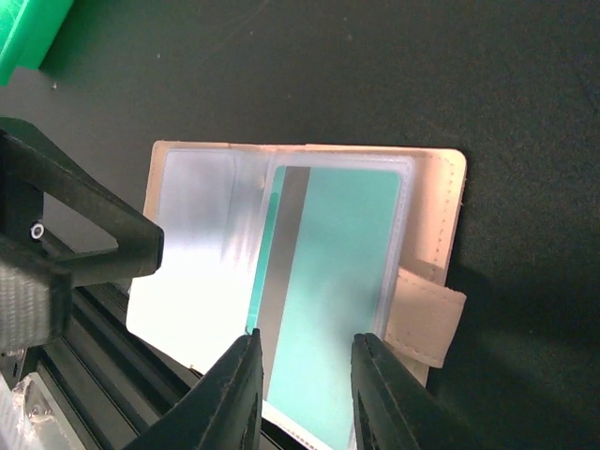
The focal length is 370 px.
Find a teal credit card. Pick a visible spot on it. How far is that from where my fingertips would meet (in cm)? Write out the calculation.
Where the fingertips would meet: at (306, 353), depth ≈ 9.6 cm
Teal credit card: at (323, 257), depth ≈ 12.4 cm
Forward = object depth - fingertip depth = 12.4 - 9.6 = 2.8 cm
Right of the fingertips ≈ 0.7 cm
Down from the fingertips ≈ -2.3 cm
Total distance = sqrt(forward^2 + right^2 + down^2) = sqrt(2.8^2 + 0.7^2 + (-2.3)^2) = 3.7 cm
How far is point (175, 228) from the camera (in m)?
0.179
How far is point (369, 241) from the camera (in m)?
0.113
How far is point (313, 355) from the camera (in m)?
0.124
